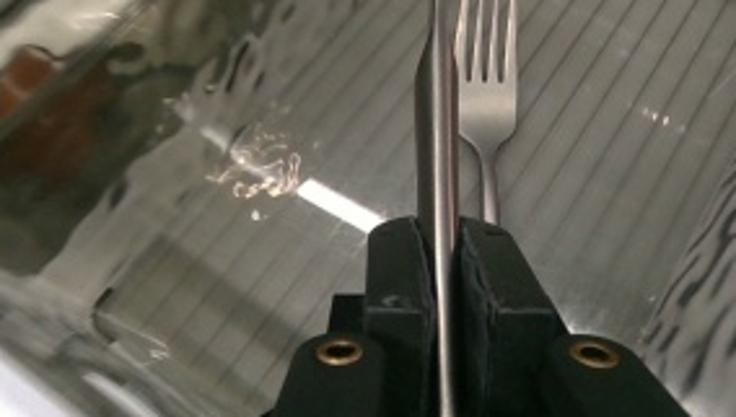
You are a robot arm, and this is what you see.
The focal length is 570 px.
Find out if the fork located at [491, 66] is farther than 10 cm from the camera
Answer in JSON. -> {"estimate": true}
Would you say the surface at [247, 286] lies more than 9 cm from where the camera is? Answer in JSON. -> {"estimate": true}
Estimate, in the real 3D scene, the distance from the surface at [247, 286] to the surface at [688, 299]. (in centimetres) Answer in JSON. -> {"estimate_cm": 13.2}
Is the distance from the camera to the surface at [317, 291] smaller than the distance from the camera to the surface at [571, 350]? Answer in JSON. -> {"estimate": false}
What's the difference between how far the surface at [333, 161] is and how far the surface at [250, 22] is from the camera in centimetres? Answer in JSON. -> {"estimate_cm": 2.7}
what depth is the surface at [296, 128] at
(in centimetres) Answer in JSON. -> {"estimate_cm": 20.3}
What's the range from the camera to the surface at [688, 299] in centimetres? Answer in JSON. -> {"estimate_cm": 15.6}
